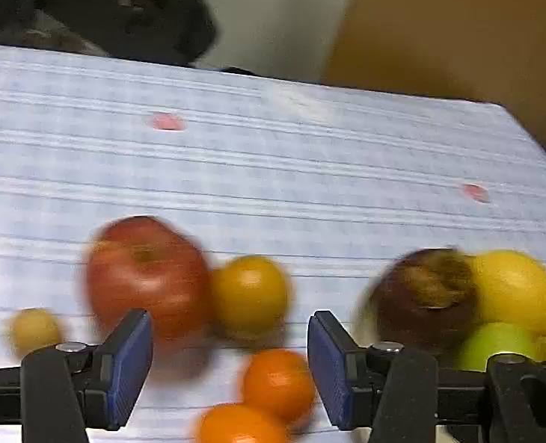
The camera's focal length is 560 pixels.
Operator: what is distance between the surface at x=241, y=44 and the surface at x=46, y=278
Measure in m. Answer in JSON.
Robot: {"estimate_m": 1.121}
Operator: Next: the surface at x=241, y=44 or the surface at x=200, y=331, which is closer to the camera? Answer in JSON.
Robot: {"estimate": "surface at x=200, y=331"}
Operator: distance the surface at x=0, y=248 and the surface at x=121, y=366
Measure in m. Answer in JSON.
Robot: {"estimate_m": 0.207}
Operator: Depth check: which is nearer the camera, the surface at x=121, y=366 or the surface at x=262, y=340? Answer in JSON.
Robot: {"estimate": "surface at x=121, y=366"}
Operator: Is the surface at x=369, y=77 farther from the camera than the surface at x=46, y=278? Answer in JSON.
Robot: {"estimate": true}
Operator: What is the distance between the camera and the surface at x=0, y=248? Measure in m. Answer in JSON.
Robot: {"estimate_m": 0.277}
Operator: Measure how far the surface at x=262, y=340 and the surface at x=369, y=77 are from each other. Measure in m. Answer in JSON.
Robot: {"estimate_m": 0.500}
